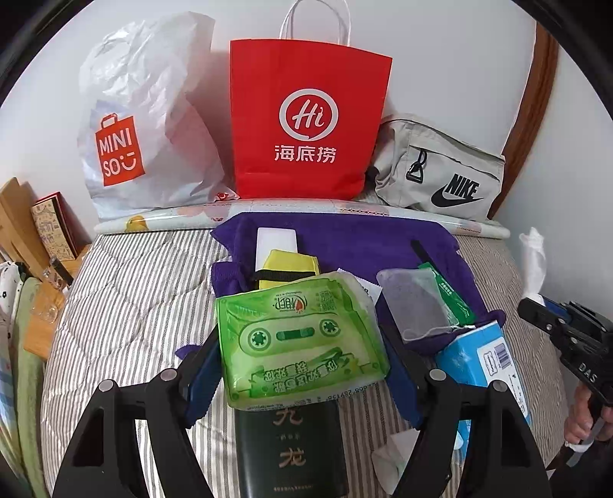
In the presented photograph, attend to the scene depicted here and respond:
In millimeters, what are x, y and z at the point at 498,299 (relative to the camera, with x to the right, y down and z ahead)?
(357, 62, 317)

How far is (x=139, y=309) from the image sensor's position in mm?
245

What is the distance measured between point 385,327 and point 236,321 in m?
0.069

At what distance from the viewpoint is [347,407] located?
0.674ft

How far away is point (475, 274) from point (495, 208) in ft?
1.332

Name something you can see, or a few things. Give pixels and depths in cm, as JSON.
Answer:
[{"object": "green tissue pack", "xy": [299, 337], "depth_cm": 9.6}, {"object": "towel", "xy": [345, 238], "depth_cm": 34.3}, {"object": "white plastic bag", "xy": [146, 115], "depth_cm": 20.0}, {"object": "striped bed", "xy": [127, 291], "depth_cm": 25.5}, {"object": "red paper bag", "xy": [307, 123], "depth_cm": 29.9}]

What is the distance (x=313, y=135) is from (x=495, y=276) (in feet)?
1.406

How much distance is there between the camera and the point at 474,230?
0.395m

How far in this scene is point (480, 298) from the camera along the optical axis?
0.881 feet

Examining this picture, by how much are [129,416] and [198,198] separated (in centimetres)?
33.0

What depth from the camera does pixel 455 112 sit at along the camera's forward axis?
1.226 ft

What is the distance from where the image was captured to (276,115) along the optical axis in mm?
286

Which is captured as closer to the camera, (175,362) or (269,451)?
(269,451)

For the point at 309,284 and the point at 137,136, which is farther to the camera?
the point at 137,136

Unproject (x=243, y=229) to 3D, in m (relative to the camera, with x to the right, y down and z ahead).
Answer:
(-0.077, -0.046, 0.295)

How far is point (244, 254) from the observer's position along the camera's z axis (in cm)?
26.9

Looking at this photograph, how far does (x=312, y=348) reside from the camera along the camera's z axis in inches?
3.71

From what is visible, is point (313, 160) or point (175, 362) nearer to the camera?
point (175, 362)
